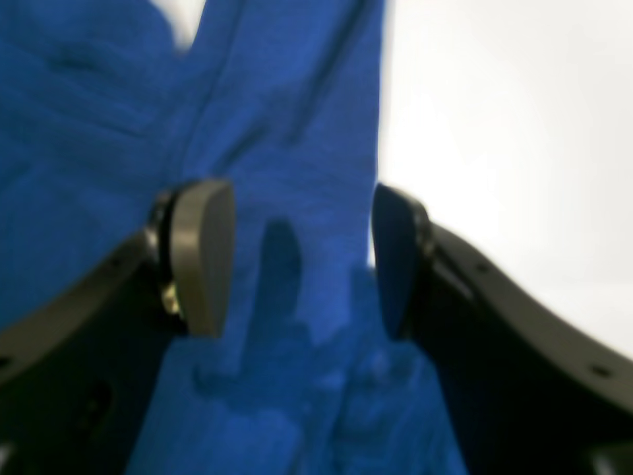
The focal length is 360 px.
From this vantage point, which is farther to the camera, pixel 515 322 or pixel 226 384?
pixel 226 384

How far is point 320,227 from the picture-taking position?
0.186 meters

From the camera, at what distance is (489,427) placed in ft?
0.220

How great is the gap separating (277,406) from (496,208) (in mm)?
148

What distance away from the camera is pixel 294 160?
188mm

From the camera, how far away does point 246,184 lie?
0.624 ft

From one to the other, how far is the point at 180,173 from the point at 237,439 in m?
0.149

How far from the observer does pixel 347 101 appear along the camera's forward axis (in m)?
0.182

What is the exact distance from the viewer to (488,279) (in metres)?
0.076

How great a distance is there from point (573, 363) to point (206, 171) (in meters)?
0.176

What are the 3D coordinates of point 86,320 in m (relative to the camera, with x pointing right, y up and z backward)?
(-0.040, -0.015, -0.061)

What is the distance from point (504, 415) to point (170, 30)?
227 millimetres

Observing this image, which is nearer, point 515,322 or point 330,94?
point 515,322

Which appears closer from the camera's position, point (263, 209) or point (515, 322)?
point (515, 322)

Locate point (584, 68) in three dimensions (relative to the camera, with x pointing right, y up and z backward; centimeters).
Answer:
(12.2, 7.7, -17.0)

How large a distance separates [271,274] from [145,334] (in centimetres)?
11.1

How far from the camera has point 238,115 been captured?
0.616 ft

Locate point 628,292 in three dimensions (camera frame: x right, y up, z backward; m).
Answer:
(0.138, -0.024, -0.166)

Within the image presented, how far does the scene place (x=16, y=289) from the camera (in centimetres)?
21.1

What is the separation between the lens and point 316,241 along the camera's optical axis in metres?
0.186

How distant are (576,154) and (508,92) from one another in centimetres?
4.2
